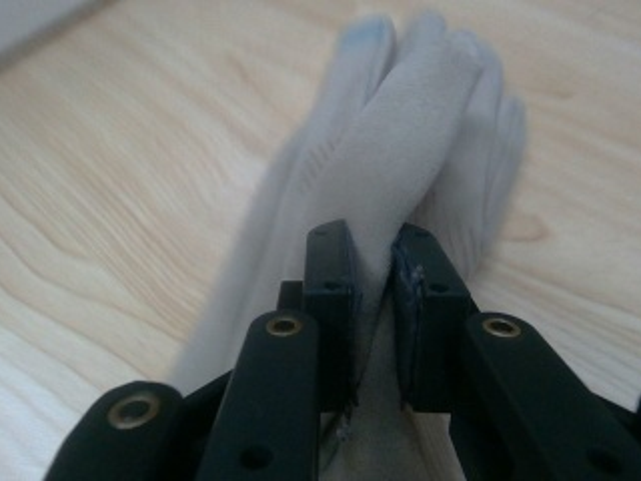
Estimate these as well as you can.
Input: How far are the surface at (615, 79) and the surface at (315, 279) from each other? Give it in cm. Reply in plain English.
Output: A straight line from the surface at (615, 79) to the surface at (315, 279) would be 16.4 centimeters long.
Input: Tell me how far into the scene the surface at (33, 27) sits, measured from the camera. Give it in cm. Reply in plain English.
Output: From where the picture was taken, the surface at (33, 27) is about 18.3 centimeters away.
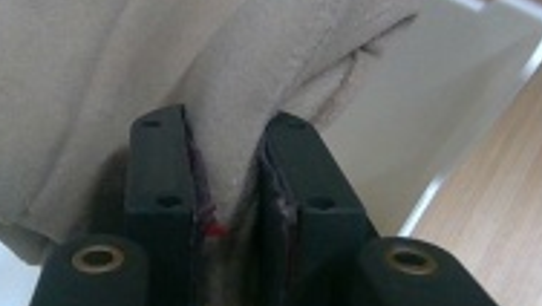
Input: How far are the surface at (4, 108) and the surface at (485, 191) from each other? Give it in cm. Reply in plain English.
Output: A straight line from the surface at (4, 108) to the surface at (485, 191) would be 22.4 centimeters long.
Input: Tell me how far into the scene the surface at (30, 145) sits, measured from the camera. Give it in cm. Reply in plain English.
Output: From where the picture was taken, the surface at (30, 145) is about 11.5 centimeters away.
